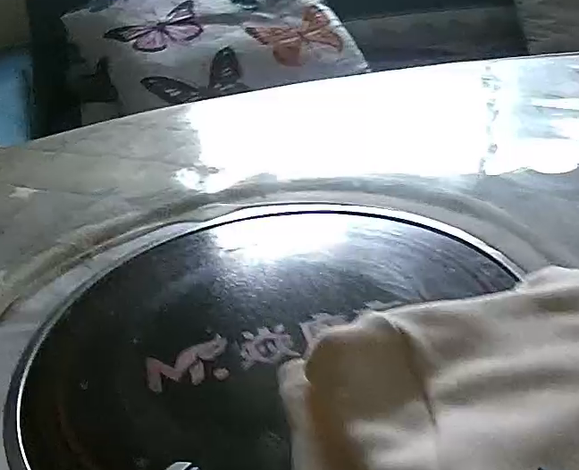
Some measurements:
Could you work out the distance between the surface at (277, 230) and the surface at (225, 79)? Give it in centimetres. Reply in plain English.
Roughly 114.0 cm.
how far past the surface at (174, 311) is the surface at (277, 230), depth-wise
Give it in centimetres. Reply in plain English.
5.1 cm.
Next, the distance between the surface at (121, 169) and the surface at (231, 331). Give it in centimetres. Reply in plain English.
Somewhere around 21.3 cm.
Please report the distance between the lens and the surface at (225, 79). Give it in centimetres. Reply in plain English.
It's 143.2 cm away.
